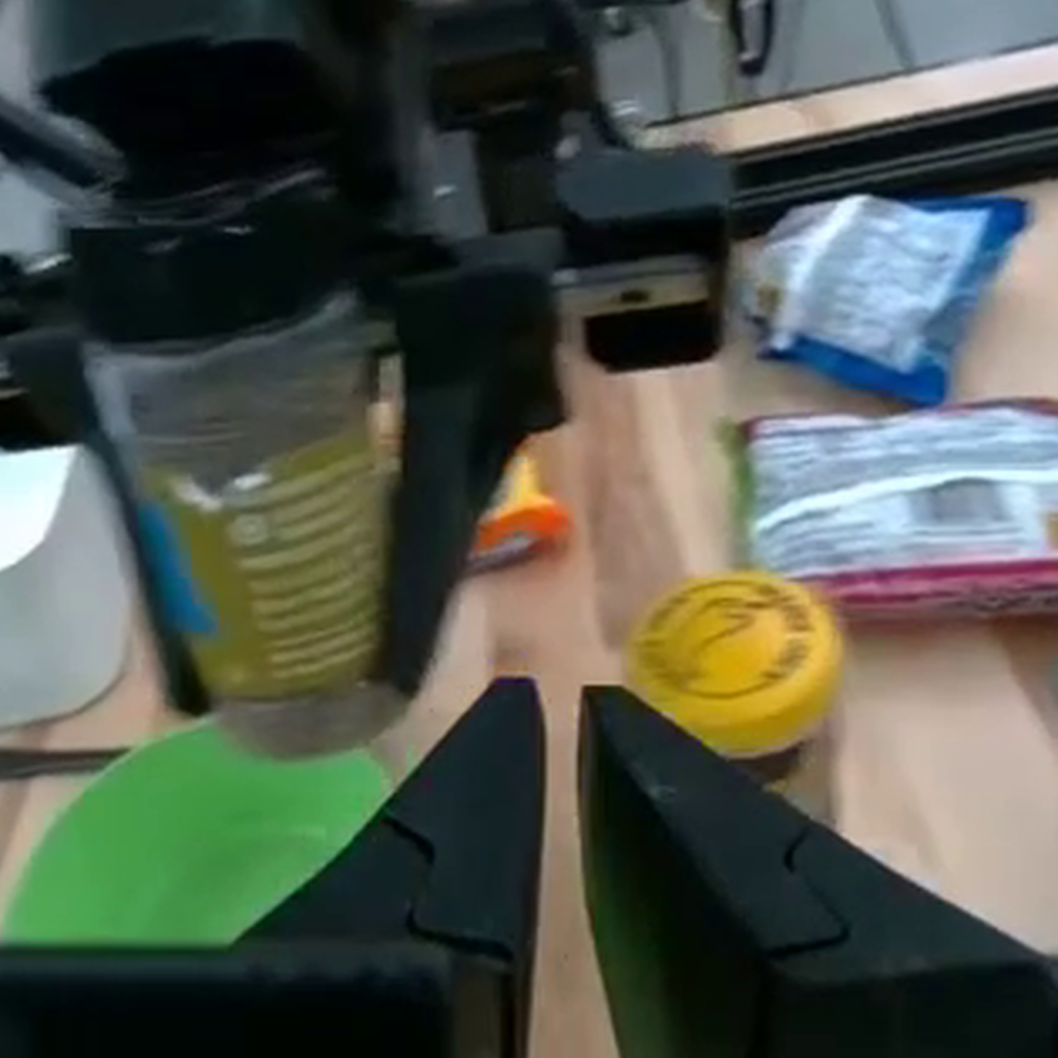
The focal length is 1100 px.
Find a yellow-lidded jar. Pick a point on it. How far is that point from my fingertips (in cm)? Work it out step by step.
Where the fingertips would meet: pixel (568, 729), depth ≈ 10.9 cm
Yellow-lidded jar: pixel (740, 656), depth ≈ 24.5 cm
Forward = object depth - fingertip depth = 24.5 - 10.9 = 13.6 cm
Right of the fingertips ≈ 5.2 cm
Down from the fingertips ≈ 0.7 cm
Straight-line distance = √(forward² + right² + down²) = √(13.6² + 5.2² + 0.7²) = 14.6 cm
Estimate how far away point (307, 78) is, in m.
0.180
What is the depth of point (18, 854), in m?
0.393
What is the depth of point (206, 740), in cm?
35.5
